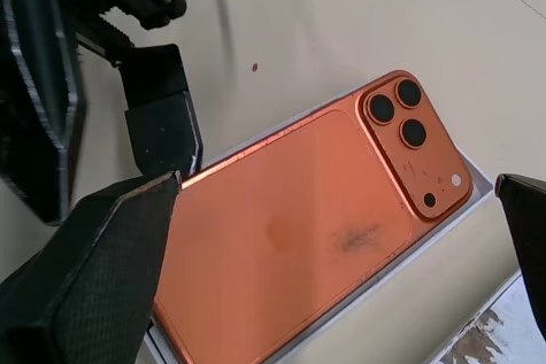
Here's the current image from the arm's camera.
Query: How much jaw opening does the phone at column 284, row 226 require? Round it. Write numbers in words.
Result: three inches
